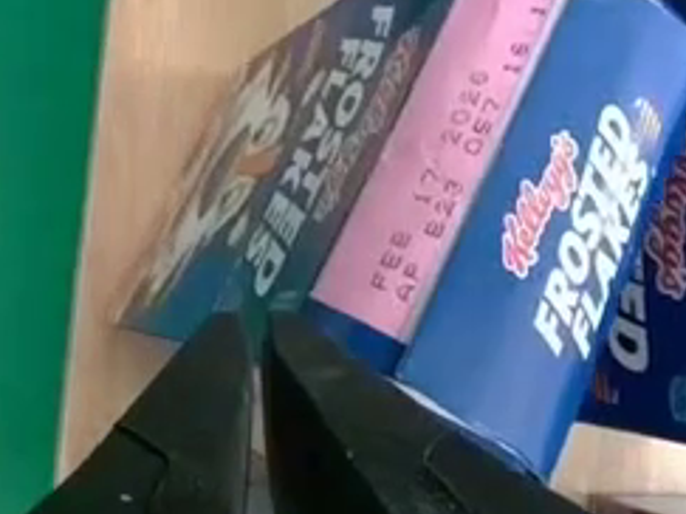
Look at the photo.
Tell me which of point 365,4 and point 9,105 sits nearer to the lens. Return JSON.
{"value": "point 365,4"}
Compared with point 309,478, is point 424,190 closer to the camera? Return JSON.
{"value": false}
Tell me the distance from the viewpoint to point 43,97. Report lengths in m. Return JSON.
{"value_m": 0.357}
Which object, point 145,57 or point 484,136, has more distance to the camera? Return JSON.
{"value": "point 145,57"}
What is the distance between point 309,478 and point 424,190, measured point to point, in m? Return JSON.
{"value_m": 0.051}
